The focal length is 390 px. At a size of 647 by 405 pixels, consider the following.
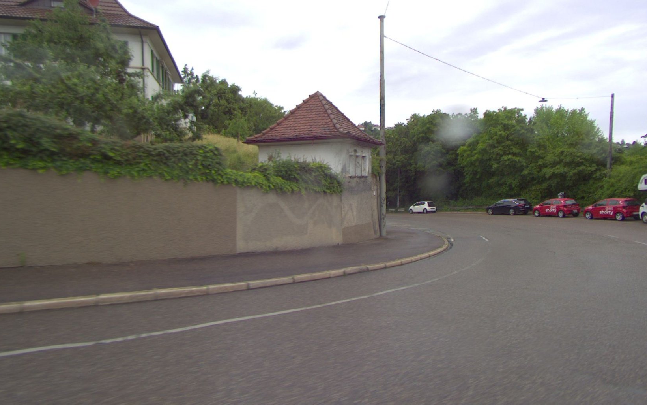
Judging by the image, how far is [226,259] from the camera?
910 centimetres

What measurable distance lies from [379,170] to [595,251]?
9417 mm

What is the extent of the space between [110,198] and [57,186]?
0.94 m

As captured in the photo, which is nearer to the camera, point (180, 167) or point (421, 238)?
point (180, 167)

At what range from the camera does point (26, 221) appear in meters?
6.95

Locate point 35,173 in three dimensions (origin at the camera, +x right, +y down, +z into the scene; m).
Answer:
(-5.29, -0.51, 7.01)

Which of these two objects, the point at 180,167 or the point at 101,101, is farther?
the point at 101,101

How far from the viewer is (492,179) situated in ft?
145

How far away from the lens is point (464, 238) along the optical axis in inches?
766

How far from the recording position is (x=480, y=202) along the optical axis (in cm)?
4522

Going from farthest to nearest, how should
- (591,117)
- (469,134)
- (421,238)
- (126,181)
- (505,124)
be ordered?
(591,117) > (469,134) > (505,124) > (421,238) > (126,181)

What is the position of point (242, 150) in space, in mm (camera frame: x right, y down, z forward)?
(-4023, -2488, 19145)

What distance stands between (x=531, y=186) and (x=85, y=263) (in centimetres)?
4199

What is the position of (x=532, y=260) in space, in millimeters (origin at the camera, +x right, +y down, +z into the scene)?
(5977, 1591, 11296)

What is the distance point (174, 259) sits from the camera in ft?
28.4

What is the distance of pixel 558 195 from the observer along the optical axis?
107 feet

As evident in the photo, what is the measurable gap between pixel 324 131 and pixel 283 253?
528 cm

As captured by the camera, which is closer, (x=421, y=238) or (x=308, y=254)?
(x=308, y=254)

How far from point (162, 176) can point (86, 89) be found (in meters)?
5.43

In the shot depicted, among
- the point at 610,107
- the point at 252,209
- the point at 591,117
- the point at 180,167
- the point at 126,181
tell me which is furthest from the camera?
the point at 591,117

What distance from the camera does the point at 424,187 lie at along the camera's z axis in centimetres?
5353

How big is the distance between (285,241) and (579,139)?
114 ft

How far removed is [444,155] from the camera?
50.0 meters
